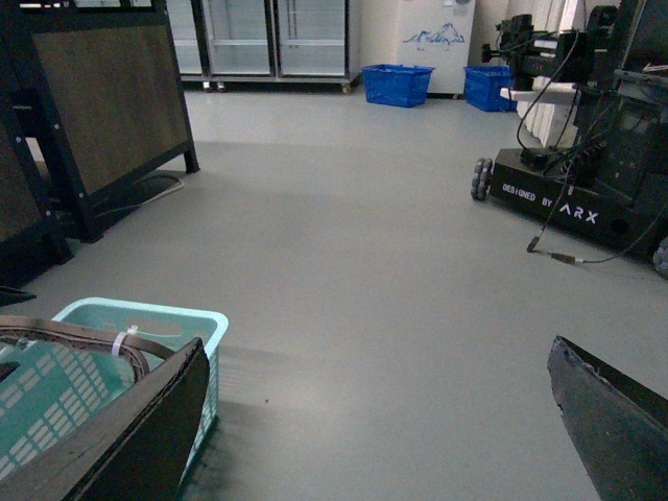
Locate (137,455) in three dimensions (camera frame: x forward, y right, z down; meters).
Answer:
(0.074, -0.035, 0.036)

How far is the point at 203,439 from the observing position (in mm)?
693

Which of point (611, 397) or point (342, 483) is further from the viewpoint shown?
point (342, 483)

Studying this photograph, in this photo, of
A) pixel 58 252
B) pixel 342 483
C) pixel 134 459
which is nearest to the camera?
pixel 134 459

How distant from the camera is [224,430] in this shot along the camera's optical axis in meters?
0.707

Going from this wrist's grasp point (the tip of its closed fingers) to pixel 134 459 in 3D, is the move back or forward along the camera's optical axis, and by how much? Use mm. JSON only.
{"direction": "back", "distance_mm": 27}

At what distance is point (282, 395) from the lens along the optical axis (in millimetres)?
772

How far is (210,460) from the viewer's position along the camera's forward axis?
663 mm

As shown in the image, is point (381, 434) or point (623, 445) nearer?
point (623, 445)

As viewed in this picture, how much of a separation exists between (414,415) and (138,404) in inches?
28.54

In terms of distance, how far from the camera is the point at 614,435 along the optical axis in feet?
0.259

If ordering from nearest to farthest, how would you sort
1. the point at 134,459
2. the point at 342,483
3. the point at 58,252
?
the point at 134,459
the point at 342,483
the point at 58,252

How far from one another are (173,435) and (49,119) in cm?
132.1

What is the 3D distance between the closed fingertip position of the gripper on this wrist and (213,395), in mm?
718

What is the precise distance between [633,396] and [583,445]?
0.017 meters

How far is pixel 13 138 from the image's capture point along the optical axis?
101.9 centimetres

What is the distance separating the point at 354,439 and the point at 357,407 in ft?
0.217

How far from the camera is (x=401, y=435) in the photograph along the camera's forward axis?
2.287 feet

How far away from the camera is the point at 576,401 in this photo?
0.088 m

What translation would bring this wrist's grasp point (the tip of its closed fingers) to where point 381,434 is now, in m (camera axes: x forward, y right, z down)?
(0.599, 0.072, 0.280)

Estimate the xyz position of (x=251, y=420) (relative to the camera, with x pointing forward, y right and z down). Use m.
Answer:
(0.724, -0.146, 0.287)

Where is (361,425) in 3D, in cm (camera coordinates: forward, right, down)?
(71.7, 4.7, 29.3)

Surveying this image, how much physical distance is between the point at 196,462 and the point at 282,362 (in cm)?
24.7

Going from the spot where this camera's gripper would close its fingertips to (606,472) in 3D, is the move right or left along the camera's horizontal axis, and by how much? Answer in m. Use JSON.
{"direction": "right", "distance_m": 0.046}

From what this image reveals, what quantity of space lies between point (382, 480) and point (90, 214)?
116.4cm

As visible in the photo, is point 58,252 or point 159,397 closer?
point 159,397

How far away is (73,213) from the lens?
1259 millimetres
